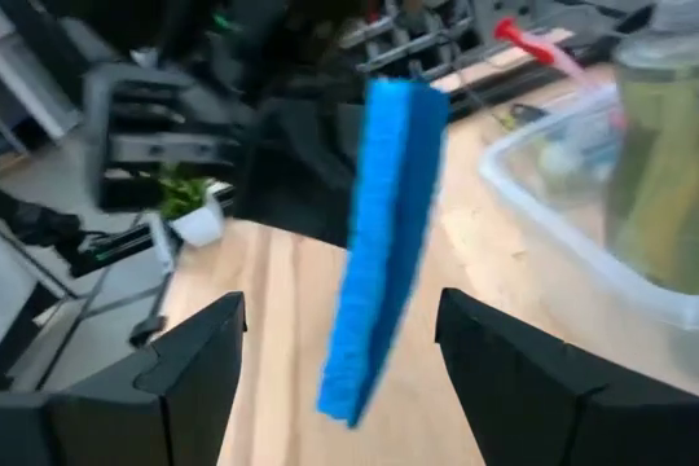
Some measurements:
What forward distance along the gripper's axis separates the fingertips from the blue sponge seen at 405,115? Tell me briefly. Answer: Roughly 26 mm.
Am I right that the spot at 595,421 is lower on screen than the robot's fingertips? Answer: Yes.
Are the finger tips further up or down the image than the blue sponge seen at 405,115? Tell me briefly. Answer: In the image, the finger tips appear further down.
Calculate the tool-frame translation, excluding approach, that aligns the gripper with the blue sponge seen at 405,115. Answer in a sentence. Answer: Go 20 mm to the right and 46 mm up.
